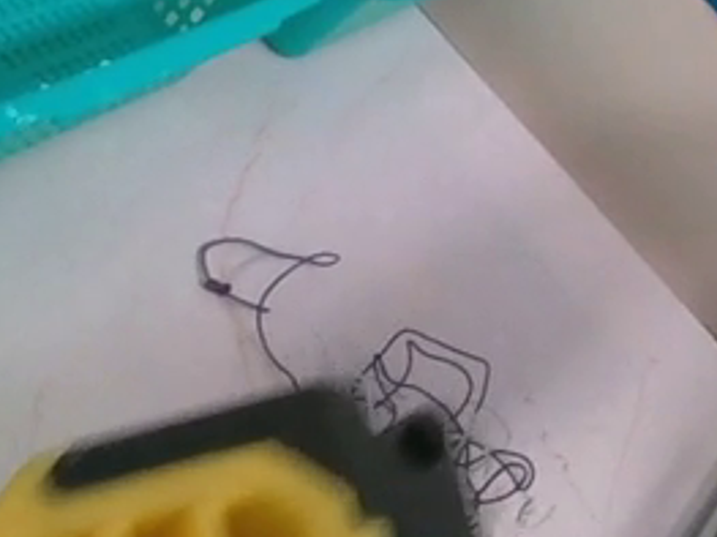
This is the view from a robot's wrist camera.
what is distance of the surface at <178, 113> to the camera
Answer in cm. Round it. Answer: 58 centimetres
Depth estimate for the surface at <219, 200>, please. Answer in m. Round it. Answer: 0.57 metres
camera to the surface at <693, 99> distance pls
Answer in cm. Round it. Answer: 74 centimetres
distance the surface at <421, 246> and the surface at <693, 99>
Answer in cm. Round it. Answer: 25 centimetres
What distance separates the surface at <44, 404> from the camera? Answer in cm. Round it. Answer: 46 centimetres
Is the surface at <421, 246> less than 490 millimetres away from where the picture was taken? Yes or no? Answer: No
